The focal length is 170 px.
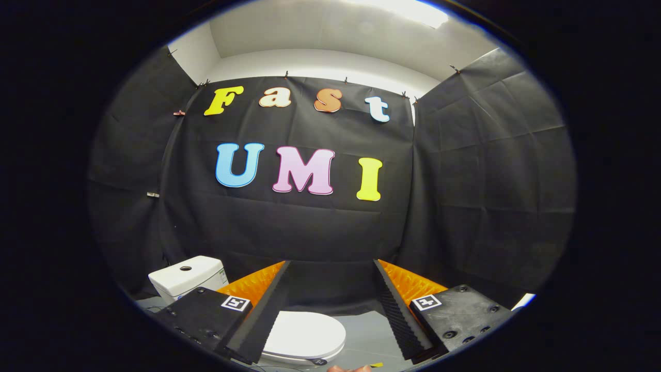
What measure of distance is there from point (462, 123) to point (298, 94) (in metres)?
1.13

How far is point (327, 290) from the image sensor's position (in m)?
0.94

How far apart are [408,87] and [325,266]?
1.86 meters

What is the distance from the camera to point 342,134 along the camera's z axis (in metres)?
1.04

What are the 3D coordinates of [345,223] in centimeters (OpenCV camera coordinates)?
(6.3, 24.3, 97.7)

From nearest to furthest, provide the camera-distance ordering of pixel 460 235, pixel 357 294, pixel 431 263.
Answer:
pixel 460 235 < pixel 431 263 < pixel 357 294

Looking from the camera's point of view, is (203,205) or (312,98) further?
(312,98)

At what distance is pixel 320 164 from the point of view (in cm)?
98.9

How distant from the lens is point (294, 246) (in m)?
0.91

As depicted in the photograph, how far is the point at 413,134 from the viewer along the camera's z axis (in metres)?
1.12

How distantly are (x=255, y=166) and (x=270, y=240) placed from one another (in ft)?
1.69

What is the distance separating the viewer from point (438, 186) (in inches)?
33.75

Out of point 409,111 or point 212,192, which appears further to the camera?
point 409,111

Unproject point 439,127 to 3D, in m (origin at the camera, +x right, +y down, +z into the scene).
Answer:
(0.683, -0.457, 0.864)

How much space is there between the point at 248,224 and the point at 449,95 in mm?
1599

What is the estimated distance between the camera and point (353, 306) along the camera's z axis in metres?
0.98

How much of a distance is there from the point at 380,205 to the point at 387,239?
0.892 ft

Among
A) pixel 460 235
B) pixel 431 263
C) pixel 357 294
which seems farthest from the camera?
pixel 357 294

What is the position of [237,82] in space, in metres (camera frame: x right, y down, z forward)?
(-0.812, -1.009, 0.899)

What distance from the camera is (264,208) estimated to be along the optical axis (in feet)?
2.94

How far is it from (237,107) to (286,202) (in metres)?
0.88

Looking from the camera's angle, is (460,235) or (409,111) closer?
(460,235)

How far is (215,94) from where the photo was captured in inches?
33.53
